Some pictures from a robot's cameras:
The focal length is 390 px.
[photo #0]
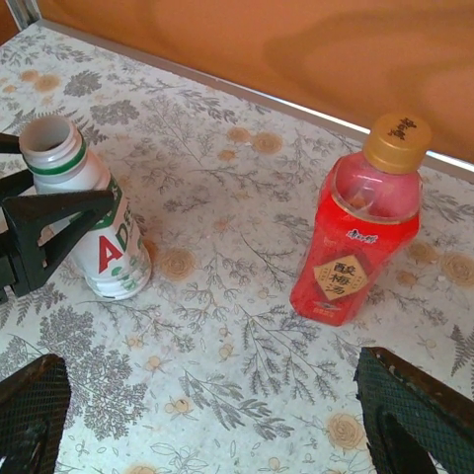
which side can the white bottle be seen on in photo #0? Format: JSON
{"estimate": "left"}
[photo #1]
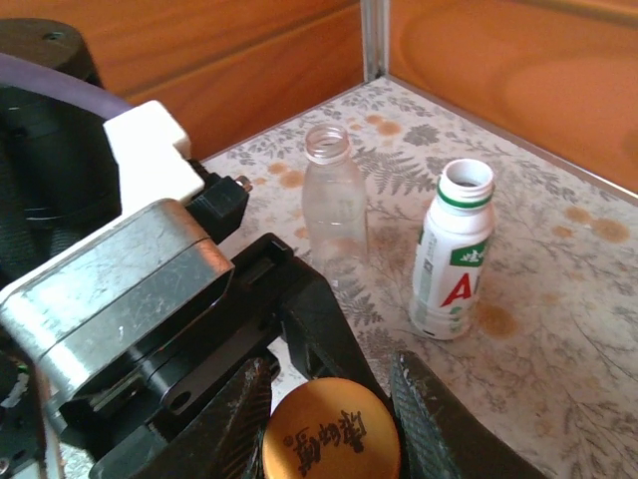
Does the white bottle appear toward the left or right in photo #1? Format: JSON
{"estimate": "right"}
